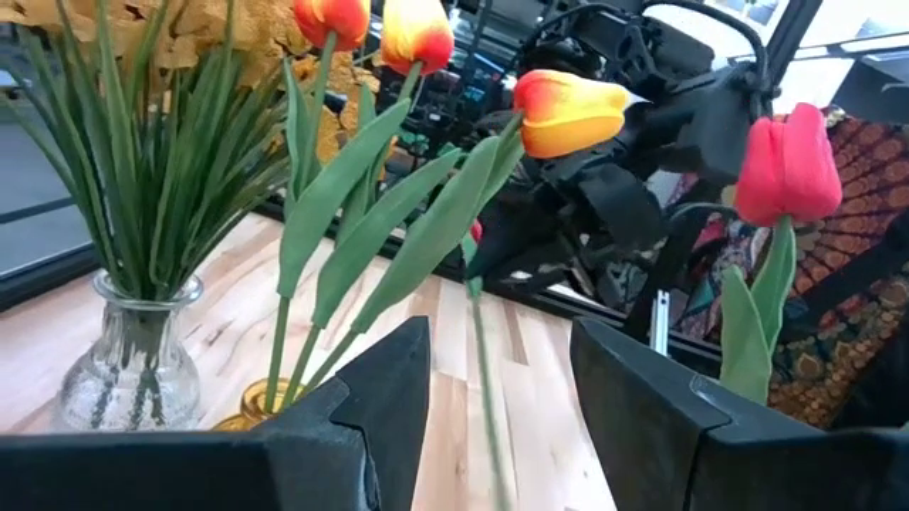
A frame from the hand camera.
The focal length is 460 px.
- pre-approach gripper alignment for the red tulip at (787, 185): Right by 11 cm / up by 3 cm
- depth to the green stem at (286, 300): 21 cm
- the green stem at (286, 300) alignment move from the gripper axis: Left by 9 cm / down by 4 cm
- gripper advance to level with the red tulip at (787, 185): 6 cm
